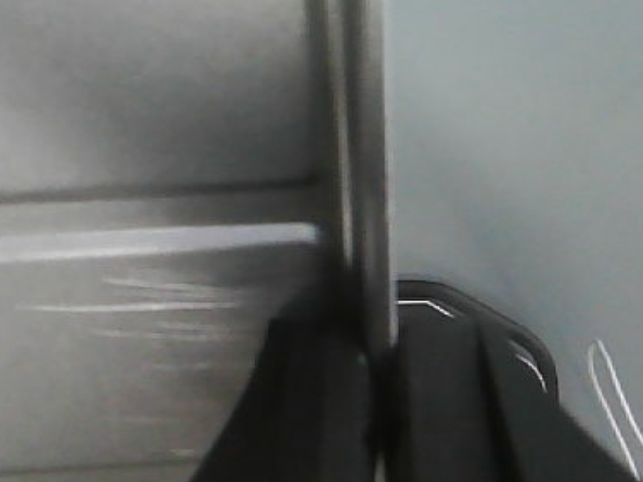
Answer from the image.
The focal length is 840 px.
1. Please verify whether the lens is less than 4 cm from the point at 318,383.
No.
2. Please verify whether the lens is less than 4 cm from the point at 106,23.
No.
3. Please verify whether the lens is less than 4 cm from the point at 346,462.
No.
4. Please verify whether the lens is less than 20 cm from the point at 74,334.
Yes.
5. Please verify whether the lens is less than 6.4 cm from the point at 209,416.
No.
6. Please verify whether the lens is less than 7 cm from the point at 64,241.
No.
